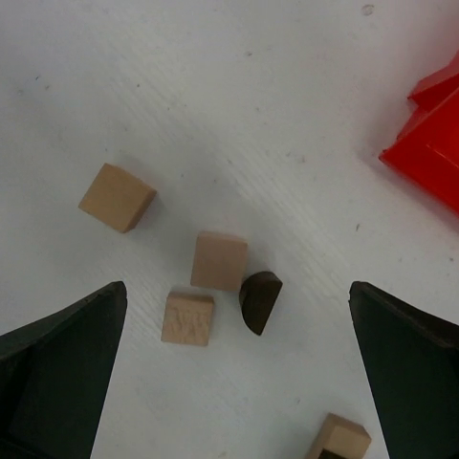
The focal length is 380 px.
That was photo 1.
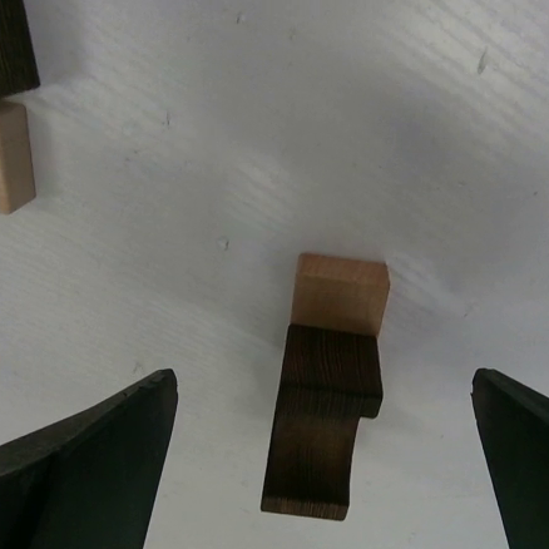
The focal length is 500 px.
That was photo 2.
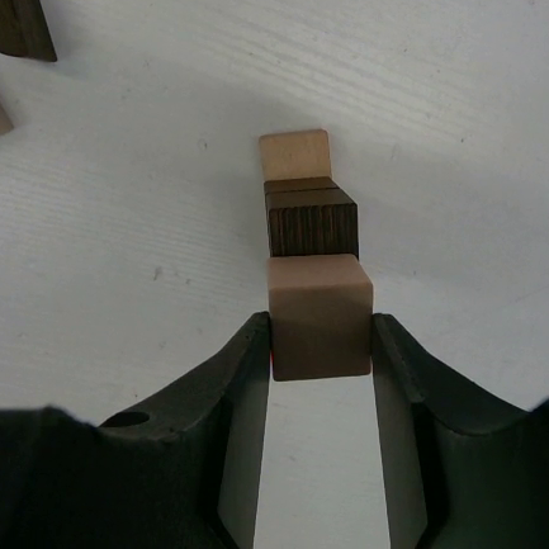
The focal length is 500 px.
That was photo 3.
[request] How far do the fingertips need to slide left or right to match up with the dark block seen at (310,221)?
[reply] 0.5 cm left
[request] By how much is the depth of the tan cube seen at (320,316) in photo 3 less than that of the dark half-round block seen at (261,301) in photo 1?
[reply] 8.7 cm
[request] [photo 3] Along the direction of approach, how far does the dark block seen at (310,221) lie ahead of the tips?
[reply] 3.0 cm
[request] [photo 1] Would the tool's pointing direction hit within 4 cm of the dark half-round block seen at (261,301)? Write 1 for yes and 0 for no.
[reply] 0
